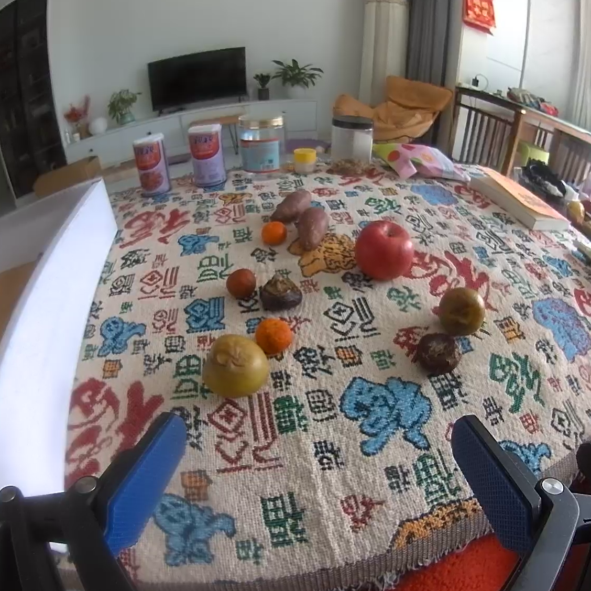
For the book to be kept by the crop, which half of the frame should be trimmed off, left or right? Answer: left
If the arm drove the camera straight at either of the book or the yellow-green fruit @ (237, 363) at the same speed, which would leave less time to stop before impact? Answer: the yellow-green fruit
Would turning the camera left reduce the error in centring the book? Answer: no
If fog creeps into the image from the bottom edge, which of the yellow-green fruit @ (237, 363) or the book is swallowed first? Answer: the yellow-green fruit
With y measured downward from the top of the image, whose center has the higher y number, the yellow-green fruit @ (237, 363) or the book? Answer: the yellow-green fruit
